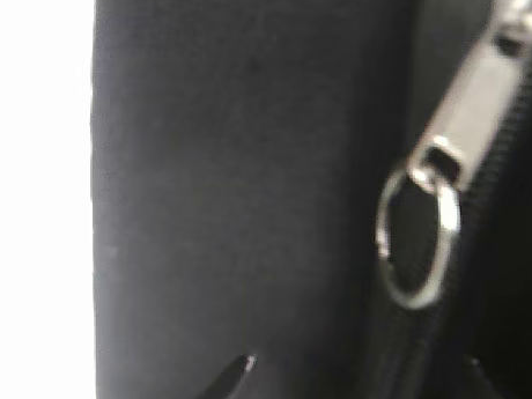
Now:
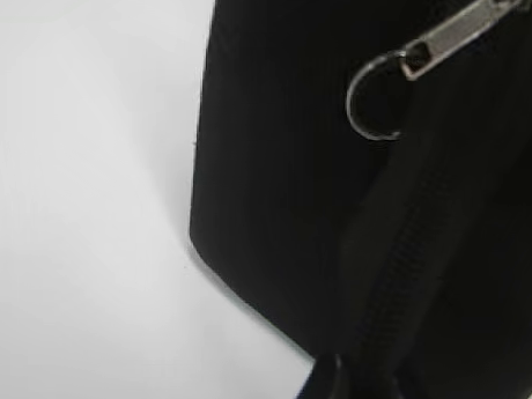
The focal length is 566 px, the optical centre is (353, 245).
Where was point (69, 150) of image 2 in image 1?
out of view
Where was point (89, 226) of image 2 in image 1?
out of view
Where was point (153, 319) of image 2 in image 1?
out of view
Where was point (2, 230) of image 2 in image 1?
out of view
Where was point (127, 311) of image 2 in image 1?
out of view
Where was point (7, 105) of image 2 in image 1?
out of view
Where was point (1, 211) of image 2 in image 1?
out of view
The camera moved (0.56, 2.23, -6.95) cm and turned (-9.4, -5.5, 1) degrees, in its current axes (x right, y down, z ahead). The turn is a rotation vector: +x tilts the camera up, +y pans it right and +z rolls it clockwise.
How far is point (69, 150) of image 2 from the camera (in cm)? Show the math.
Same point in image 1: out of view, so can't triangulate
Depth by eye ≈ 25.5 cm
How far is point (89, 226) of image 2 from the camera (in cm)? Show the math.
Same point in image 1: out of view, so can't triangulate
Depth by eye ≈ 23.9 cm
